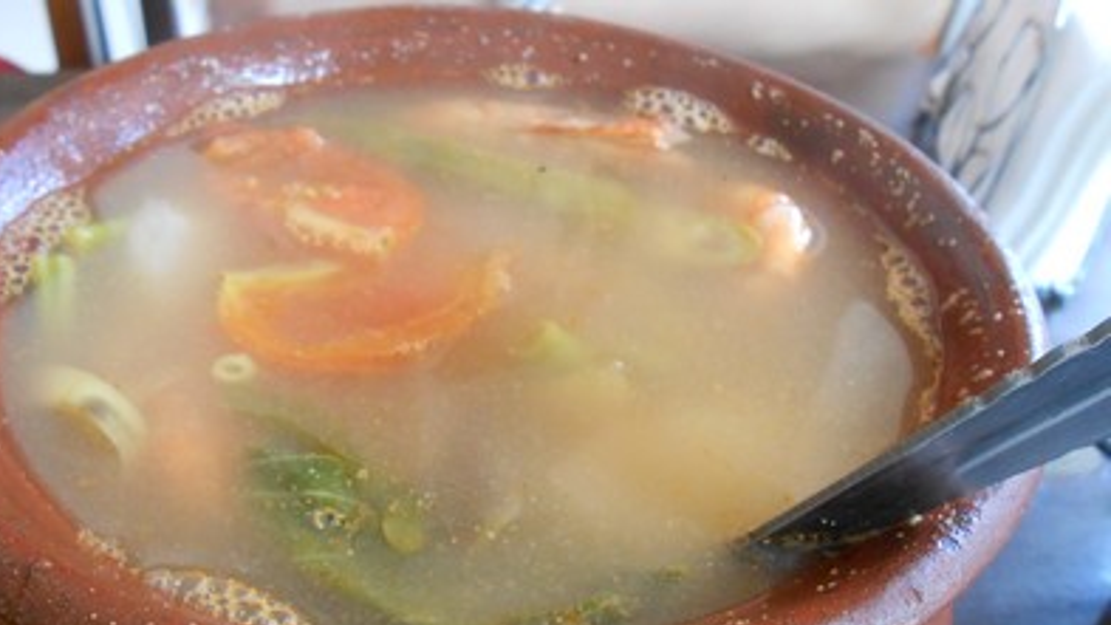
### Would you say the tomato slice located at (357, 312) sits under 9.6 inches away from the camera? (Y/N)
N.

### What depth would a depth sensor at the camera report for the point at (241, 230)?
18.1 inches.

### How far into the scene is the green leafy vegetable located at (394, 550), counting from the camera?
15.1 inches.

### Depth reading at the point at (891, 397)?
16.3 inches.

### Measure the point at (891, 397) to the tomato slice located at (357, 312), straight line.
4.4 inches.

### Quick one: depth of the point at (281, 165)?
18.6 inches.

### Depth to the point at (710, 366), please.
16.9 inches.

### Distance from the point at (281, 165) to the green leafy vegetable located at (394, 550)?
5.0 inches.

